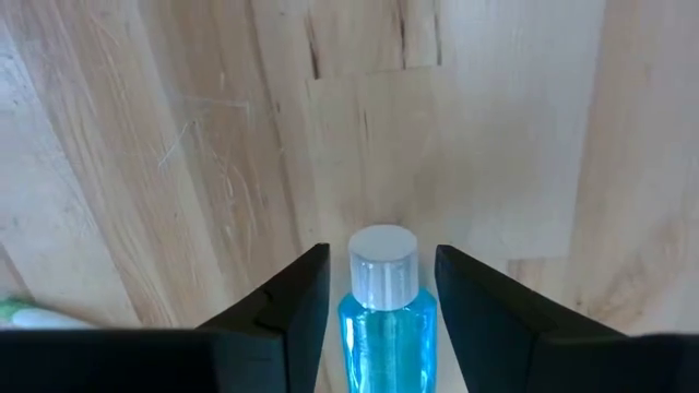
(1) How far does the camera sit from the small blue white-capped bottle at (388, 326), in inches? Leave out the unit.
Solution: 4.5
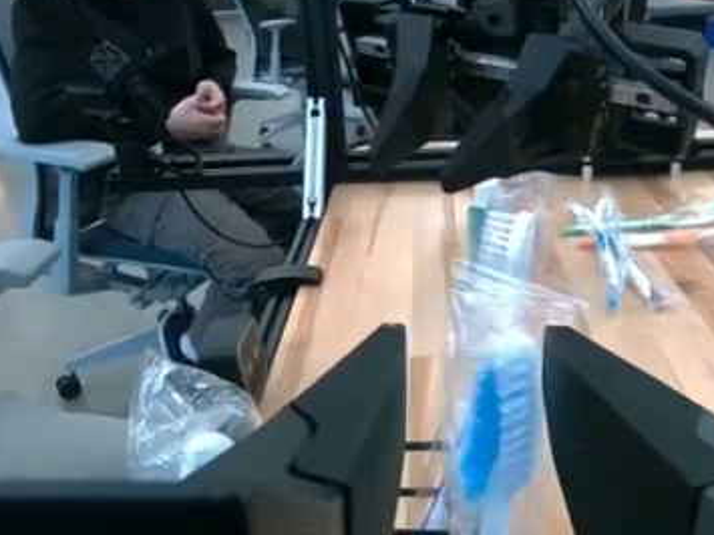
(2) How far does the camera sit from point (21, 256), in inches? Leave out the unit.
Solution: 32.0
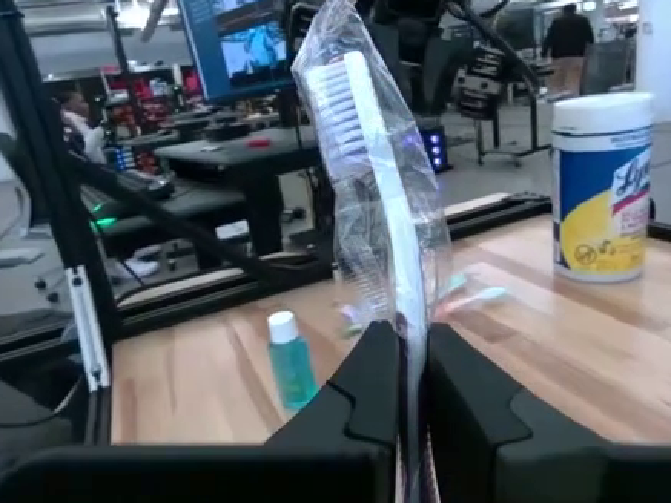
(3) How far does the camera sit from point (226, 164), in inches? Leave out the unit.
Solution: 43.6
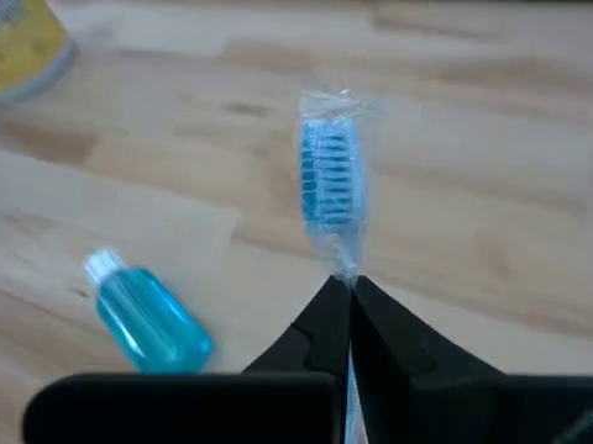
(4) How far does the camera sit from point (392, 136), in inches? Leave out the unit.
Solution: 10.0
